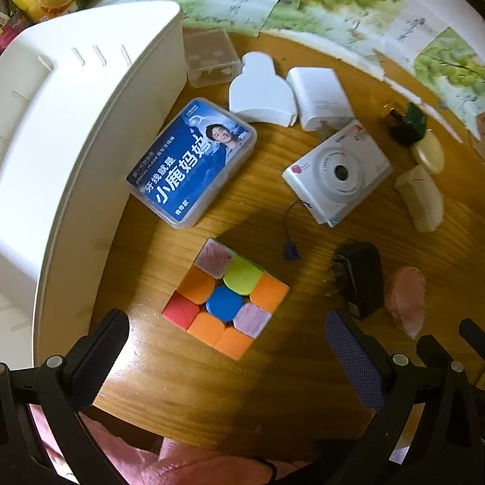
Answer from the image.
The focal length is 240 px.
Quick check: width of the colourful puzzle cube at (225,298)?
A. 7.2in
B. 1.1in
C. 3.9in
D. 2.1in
D

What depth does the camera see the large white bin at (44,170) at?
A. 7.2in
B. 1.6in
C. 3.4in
A

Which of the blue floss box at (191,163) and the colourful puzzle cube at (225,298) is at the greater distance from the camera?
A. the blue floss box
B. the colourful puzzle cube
A

